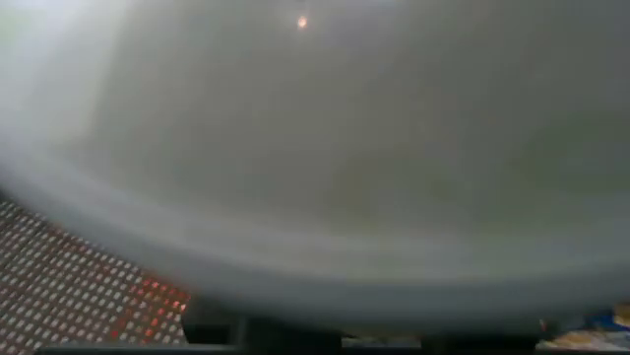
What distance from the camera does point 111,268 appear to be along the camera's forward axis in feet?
1.192

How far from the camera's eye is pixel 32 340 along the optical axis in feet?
1.067

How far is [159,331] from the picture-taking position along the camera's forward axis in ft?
1.104
